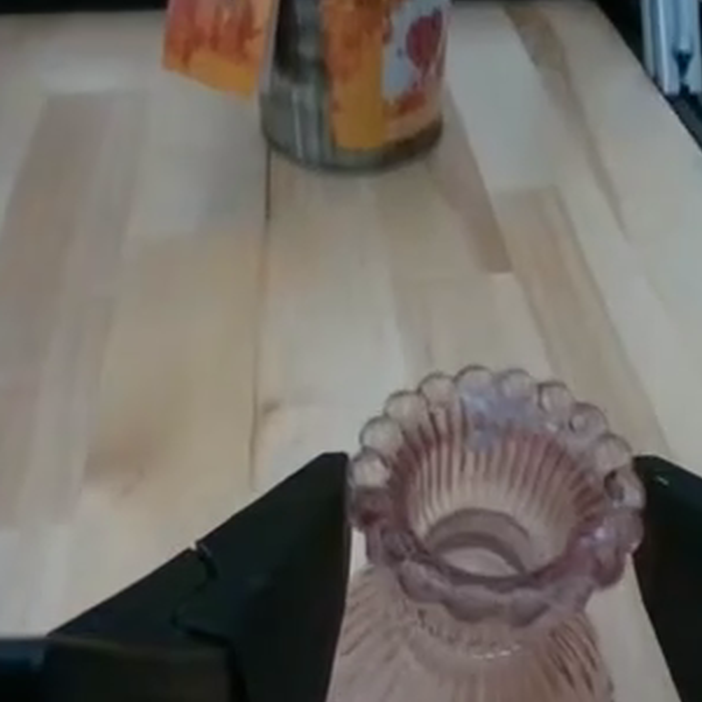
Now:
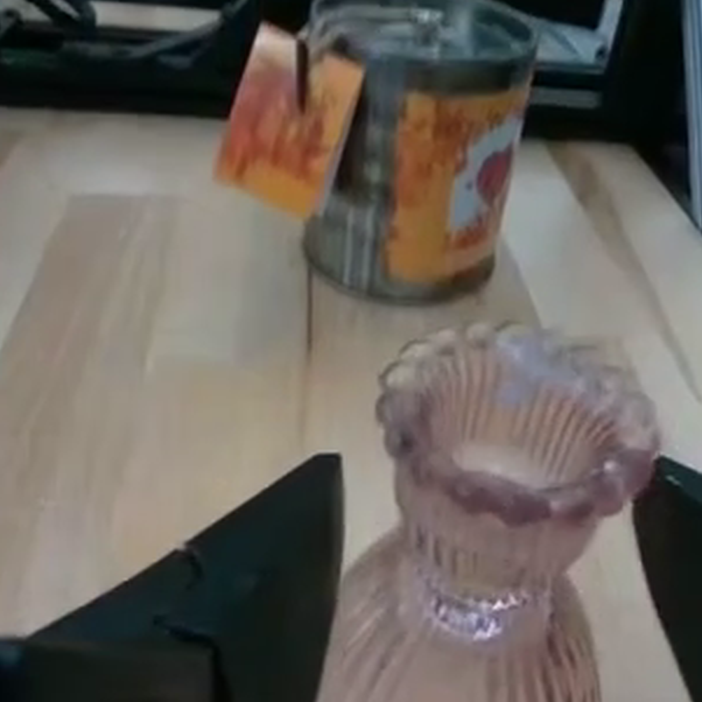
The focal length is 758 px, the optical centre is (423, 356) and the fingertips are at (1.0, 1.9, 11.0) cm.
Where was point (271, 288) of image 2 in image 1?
[233, 165]
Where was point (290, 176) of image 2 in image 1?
[230, 59]
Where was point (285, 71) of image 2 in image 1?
out of view
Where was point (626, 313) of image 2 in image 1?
[562, 160]
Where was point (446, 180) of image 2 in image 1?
[376, 50]
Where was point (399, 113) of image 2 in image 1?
out of view
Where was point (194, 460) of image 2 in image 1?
[169, 324]
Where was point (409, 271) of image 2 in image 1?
[355, 141]
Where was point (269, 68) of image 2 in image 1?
out of view
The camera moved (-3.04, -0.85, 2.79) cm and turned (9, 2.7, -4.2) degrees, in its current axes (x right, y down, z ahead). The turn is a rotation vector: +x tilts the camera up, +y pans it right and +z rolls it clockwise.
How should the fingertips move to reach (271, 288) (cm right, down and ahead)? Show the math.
In image 1: (233, 165)
Lens distortion: small
Corrected for the turn = (233, 165) rotated by (-9, -2.7, 4.2) degrees = (210, 272)
Shift in x = 210 - 271 = -61 px
Pixels from centre = 210 - 423 = -213 px
Depth = (focal length * move right - pixels from centre * move ahead) / shift = (758 * (-3.04) - (-213) * 2.79) / (-61) = (-2304.32 - (-594.27)) / (-61) = -1710.05 / (-61) = 28.0 cm
Right of the camera = (x - centre x) * depth / focal length = (271 - 423) * 28.0 / 758 = -5.6 cm
Down from the camera = (y - centre y) * depth / focal length = (288 - 356) * 28.0 / 758 = -2.5 cm
From the fingertips = (right, down, depth) - fingertips = (-5.6, -2.5, 28.0) - (1.0, 1.9, 11.0) = (-6.6, -4.4, 17.0) cm
Would closing now pinch that exact spot? no
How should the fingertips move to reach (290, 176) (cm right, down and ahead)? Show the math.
In image 1: (230, 59)
Lens distortion: small
Corrected for the turn = (230, 59) rotated by (-9, -2.7, 4.2) degrees = (219, 173)
Shift in x = 219 - 290 = -71 px
Pixels from centre = 219 - 423 = -204 px
Depth = (focal length * move right - pixels from centre * move ahead) / shift = (758 * (-3.04) - (-204) * 2.79) / (-71) = (-2304.32 - (-569.16)) / (-71) = -1735.16 / (-71) = 24.4 cm
Right of the camera = (x - centre x) * depth / focal length = (290 - 423) * 24.4 / 758 = -4.3 cm
Down from the camera = (y - centre y) * depth / focal length = (176 - 356) * 24.4 / 758 = -5.8 cm
From the fingertips = (right, down, depth) - fingertips = (-4.3, -5.8, 24.4) - (1.0, 1.9, 11.0) = (-5.3, -7.7, 13.4) cm
Would closing now pinch that exact spot? no
